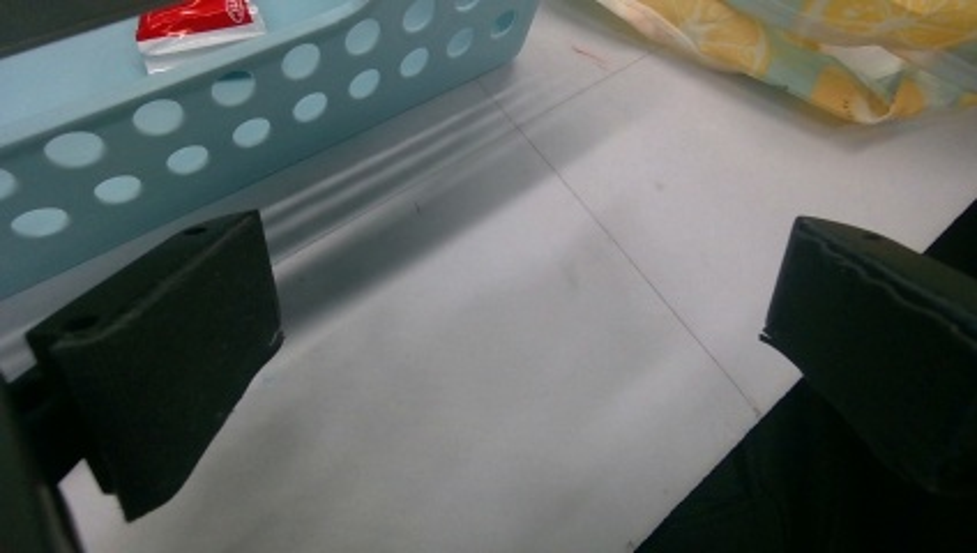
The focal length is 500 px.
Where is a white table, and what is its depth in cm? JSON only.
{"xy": [519, 346], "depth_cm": 13.1}
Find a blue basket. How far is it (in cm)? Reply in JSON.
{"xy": [173, 127], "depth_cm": 9.9}
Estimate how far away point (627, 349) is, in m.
0.136
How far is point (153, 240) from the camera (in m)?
0.122
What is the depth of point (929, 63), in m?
0.179
